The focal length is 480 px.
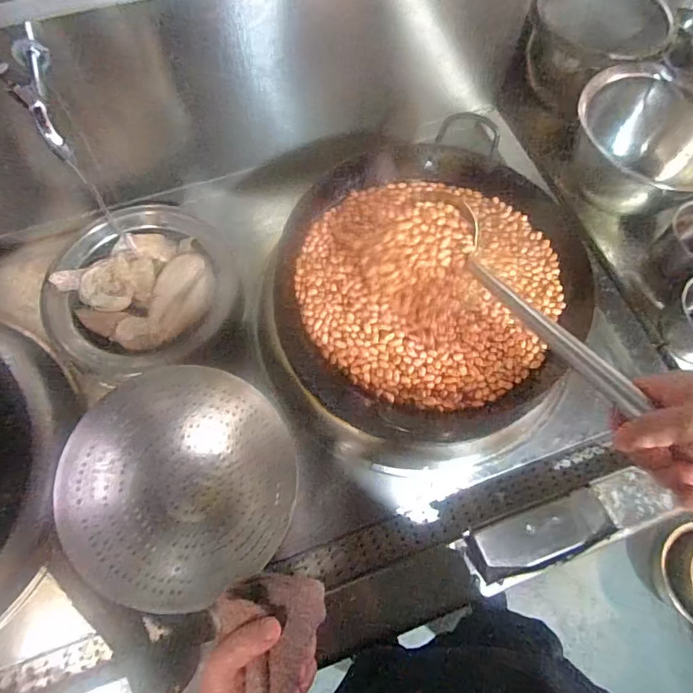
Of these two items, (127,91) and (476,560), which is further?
(127,91)

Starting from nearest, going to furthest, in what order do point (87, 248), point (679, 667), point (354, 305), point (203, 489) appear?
point (354, 305), point (203, 489), point (87, 248), point (679, 667)

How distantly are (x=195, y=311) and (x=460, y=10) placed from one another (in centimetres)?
90.8

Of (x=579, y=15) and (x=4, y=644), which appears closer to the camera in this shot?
(x=4, y=644)

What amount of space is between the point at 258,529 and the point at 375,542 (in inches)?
6.92

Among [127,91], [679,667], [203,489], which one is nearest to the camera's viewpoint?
[203,489]

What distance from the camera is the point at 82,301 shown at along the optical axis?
0.785 meters

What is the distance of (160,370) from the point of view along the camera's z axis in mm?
665

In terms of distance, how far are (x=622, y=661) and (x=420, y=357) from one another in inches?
52.05

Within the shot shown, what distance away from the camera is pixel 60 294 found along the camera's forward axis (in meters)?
0.785

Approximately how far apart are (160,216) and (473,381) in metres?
0.602

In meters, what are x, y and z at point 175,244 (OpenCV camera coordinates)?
(-0.299, -0.179, 0.837)

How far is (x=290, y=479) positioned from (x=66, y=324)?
0.459 metres

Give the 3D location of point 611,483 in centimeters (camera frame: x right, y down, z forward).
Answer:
(38.6, 19.9, 69.6)

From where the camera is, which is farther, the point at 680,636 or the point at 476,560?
the point at 680,636

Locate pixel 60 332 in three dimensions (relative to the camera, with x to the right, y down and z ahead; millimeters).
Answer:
(-465, -23, 777)

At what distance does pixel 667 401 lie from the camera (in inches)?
13.55

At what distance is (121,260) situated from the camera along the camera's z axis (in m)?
0.804

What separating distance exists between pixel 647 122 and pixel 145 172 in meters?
0.944

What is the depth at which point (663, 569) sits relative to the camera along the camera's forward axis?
135.6 cm

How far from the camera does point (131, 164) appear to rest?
3.078 feet

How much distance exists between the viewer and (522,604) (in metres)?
1.413

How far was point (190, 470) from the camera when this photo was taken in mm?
709
